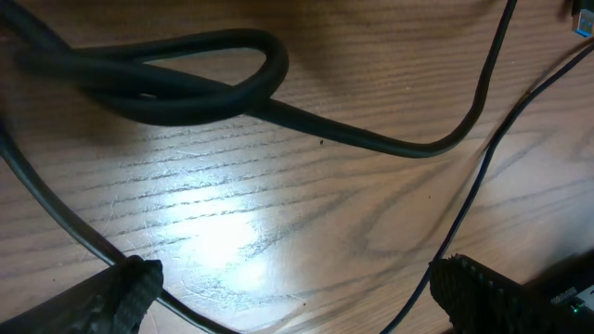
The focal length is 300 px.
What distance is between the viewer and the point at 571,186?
0.976 ft

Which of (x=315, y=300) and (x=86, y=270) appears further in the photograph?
(x=315, y=300)

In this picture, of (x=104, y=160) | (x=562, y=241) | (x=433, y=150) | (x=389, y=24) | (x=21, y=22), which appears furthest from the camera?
(x=562, y=241)

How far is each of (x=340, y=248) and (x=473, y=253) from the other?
5.96 inches

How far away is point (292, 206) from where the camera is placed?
0.17 meters

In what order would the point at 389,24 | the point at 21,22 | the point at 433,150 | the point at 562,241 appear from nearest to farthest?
the point at 21,22 < the point at 389,24 < the point at 433,150 < the point at 562,241

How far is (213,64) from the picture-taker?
12.6 cm

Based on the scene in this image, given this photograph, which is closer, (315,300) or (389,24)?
(389,24)

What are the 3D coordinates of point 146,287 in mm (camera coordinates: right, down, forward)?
(-48, 38, 94)

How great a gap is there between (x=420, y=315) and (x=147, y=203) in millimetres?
256

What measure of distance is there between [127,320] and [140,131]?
2.88 inches

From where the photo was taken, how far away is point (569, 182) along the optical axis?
0.29 meters

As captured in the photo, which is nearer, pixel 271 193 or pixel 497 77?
pixel 271 193

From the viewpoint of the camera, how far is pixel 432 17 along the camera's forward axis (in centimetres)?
16.0

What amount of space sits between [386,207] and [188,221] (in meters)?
0.12

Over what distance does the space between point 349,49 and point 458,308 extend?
0.389 ft

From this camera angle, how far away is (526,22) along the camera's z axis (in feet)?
0.62

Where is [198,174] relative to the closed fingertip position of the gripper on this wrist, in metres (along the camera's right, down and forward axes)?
(-0.047, -0.030, 0.046)

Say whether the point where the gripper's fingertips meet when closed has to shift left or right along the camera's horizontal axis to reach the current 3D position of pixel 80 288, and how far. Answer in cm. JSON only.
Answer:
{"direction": "left", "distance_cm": 5.1}

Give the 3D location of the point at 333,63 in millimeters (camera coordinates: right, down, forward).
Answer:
(17, -51, 148)

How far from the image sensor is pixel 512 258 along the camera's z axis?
0.30 meters

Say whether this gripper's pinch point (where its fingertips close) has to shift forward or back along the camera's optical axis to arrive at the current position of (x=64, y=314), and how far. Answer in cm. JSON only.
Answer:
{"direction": "back", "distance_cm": 3.4}

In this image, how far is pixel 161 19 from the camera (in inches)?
4.45

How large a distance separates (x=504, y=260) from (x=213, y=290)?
285mm

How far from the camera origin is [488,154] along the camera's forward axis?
0.22 metres

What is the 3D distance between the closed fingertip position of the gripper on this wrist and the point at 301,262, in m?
0.10

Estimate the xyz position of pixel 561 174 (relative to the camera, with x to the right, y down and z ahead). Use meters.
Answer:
(0.246, 0.007, 0.280)
